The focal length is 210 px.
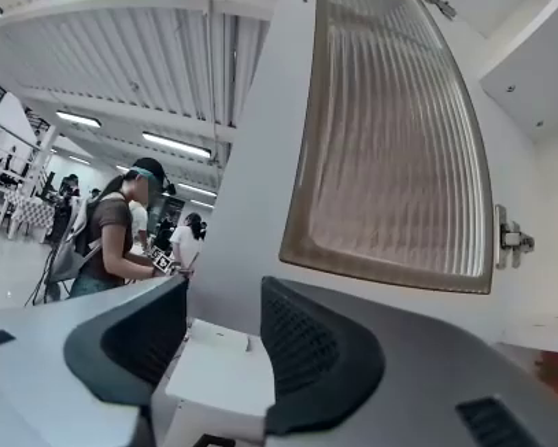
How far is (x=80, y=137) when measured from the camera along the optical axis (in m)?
2.738

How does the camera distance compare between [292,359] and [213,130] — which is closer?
[292,359]

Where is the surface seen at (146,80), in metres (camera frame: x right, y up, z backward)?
(-1.585, 1.748, -1.796)

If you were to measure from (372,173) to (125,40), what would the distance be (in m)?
2.558

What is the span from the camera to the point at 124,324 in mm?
54

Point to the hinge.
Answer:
(509, 237)

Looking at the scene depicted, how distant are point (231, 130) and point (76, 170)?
372.1 centimetres

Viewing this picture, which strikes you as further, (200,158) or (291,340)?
(200,158)

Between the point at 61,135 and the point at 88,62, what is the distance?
2.560 metres

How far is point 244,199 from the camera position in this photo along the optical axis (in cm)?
11.3

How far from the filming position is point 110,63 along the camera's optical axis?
145.3 cm

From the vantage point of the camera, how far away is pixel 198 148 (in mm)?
2851

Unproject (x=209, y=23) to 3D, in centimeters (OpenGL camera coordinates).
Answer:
(-42.8, 143.6, -100.9)

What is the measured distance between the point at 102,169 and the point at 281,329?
494.7 centimetres

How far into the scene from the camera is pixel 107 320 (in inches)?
1.94

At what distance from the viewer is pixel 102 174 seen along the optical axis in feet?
10.621

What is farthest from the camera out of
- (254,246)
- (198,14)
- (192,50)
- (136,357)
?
(192,50)

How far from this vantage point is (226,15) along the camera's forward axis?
1.055 meters
